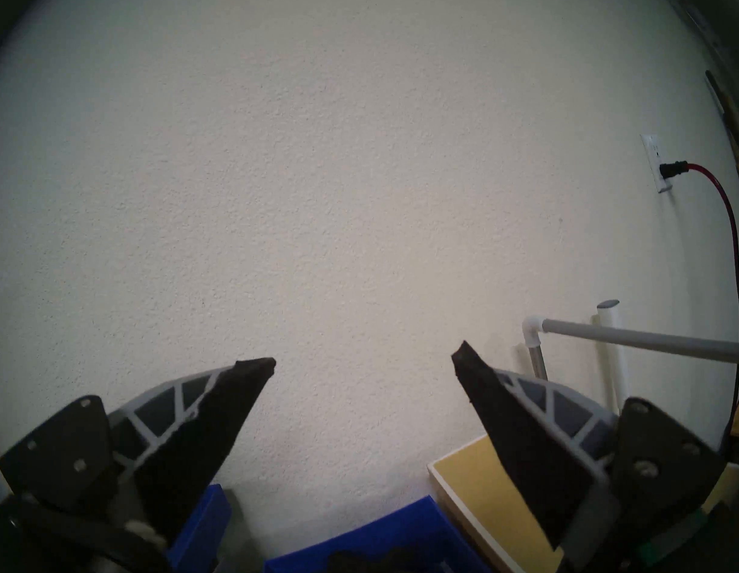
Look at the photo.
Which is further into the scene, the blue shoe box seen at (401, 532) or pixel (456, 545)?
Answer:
blue shoe box seen at (401, 532)
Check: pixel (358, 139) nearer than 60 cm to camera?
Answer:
Yep.
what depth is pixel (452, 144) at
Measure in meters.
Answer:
0.341
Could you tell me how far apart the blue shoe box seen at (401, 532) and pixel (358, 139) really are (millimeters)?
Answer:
391
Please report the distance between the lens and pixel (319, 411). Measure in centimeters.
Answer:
30.0
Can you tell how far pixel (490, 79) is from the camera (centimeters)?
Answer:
35.8
